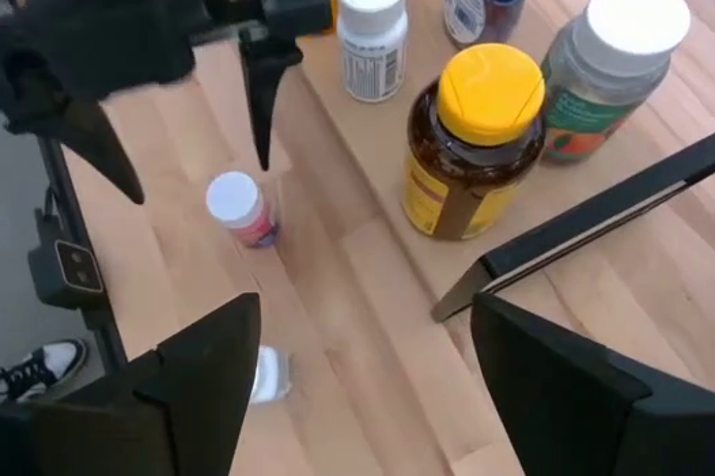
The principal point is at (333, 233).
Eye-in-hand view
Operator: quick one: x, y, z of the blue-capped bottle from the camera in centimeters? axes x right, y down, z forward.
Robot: 10.7, -16.0, 30.8
